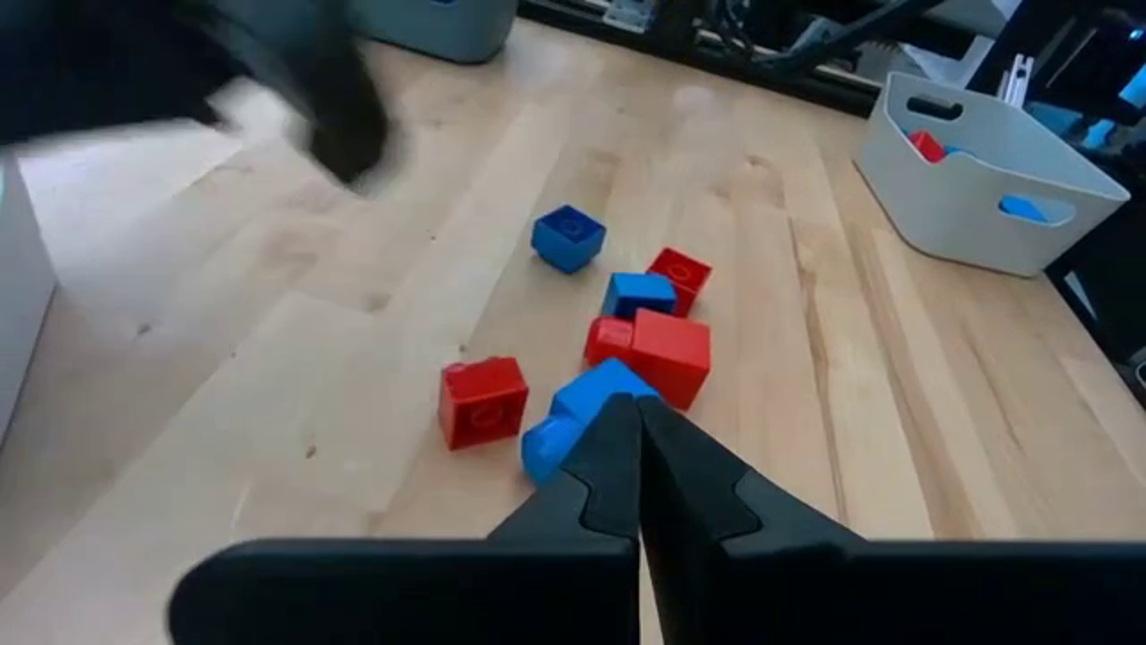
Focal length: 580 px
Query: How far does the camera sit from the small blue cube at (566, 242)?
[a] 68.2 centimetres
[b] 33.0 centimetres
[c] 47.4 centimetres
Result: [b] 33.0 centimetres
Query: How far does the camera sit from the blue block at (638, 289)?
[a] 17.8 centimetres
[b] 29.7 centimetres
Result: [b] 29.7 centimetres
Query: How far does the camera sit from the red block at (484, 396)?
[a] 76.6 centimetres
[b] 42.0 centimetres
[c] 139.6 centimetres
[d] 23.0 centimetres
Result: [d] 23.0 centimetres
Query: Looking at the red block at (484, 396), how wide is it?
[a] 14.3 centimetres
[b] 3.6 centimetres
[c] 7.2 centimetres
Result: [b] 3.6 centimetres
